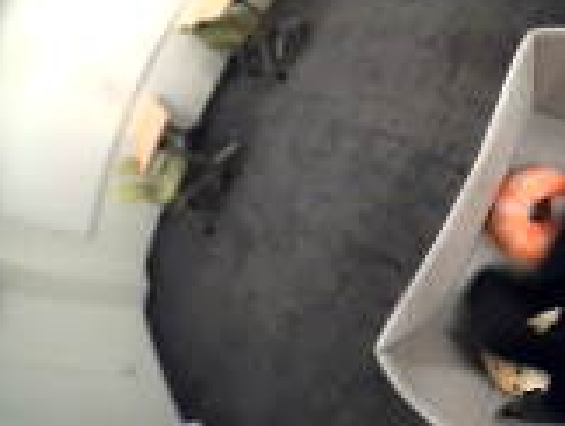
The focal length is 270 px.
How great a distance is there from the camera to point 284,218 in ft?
4.68

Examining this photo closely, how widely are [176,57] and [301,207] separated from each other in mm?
1751

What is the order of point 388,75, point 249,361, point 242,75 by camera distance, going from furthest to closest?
point 242,75 → point 249,361 → point 388,75

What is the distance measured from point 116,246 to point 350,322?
243.5 centimetres

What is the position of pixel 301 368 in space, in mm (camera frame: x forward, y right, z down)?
(1202, 81, 734)

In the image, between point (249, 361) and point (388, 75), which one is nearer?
point (388, 75)

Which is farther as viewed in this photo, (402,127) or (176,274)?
(176,274)

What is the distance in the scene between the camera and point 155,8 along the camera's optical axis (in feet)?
5.45

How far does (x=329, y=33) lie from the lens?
146.3 centimetres

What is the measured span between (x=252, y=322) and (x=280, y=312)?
20.9 cm

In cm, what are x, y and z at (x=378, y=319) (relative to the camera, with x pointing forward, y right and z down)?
(102.4, 37.0, 43.4)

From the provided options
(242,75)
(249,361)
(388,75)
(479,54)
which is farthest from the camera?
(242,75)

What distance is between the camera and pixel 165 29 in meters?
1.81

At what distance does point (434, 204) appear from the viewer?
0.96 meters

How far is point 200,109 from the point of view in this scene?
7.729ft

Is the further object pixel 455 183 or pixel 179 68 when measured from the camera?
pixel 179 68

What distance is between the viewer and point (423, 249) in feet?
3.14

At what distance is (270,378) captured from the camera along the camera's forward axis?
1.30 meters

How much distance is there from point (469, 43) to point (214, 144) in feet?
5.78

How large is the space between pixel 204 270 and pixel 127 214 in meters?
1.25

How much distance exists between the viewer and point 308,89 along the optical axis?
4.871 ft

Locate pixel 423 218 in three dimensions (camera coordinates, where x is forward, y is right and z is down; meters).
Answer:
(0.975, 0.542, 0.036)

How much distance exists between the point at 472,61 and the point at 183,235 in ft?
6.95
